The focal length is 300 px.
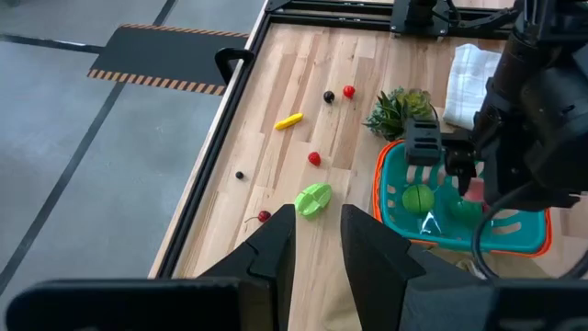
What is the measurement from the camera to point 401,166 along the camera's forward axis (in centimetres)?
51.3

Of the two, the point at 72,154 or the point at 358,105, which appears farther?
the point at 72,154

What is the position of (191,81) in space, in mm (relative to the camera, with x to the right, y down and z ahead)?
(-657, -546, 1868)

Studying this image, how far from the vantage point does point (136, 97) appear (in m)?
1.874

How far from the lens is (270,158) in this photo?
607mm

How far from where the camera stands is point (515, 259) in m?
0.471

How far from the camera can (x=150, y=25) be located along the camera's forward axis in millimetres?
2153

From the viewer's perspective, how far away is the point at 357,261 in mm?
87

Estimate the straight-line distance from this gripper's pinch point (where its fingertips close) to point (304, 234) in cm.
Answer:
43.6

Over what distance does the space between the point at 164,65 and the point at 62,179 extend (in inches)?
36.29

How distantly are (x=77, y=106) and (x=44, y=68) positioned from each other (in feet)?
1.735

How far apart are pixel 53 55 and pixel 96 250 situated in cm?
159.8

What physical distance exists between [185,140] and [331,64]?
1228 millimetres

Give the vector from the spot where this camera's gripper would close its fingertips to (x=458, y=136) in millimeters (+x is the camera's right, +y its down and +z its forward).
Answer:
(160, -52, 200)

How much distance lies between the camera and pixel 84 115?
6.127 ft

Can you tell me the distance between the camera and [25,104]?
77.86 inches

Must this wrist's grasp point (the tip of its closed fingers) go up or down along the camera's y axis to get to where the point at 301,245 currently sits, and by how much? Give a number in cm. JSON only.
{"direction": "down", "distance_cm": 11.7}

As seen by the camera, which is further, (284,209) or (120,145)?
(120,145)

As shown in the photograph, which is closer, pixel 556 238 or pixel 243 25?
pixel 556 238

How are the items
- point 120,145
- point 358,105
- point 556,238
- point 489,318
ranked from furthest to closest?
point 120,145 → point 358,105 → point 556,238 → point 489,318

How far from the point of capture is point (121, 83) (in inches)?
76.60

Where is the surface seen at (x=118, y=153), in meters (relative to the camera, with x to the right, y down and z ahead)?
(-1.031, -0.087, 1.713)

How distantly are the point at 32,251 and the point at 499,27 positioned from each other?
2142 mm

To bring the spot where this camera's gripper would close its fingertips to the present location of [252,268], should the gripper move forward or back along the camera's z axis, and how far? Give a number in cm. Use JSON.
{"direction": "back", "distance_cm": 4.8}

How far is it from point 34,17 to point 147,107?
1545 mm

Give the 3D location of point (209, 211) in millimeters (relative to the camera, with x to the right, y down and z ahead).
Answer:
(-166, 83, 574)

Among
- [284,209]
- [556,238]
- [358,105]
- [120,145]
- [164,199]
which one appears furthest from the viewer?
[120,145]
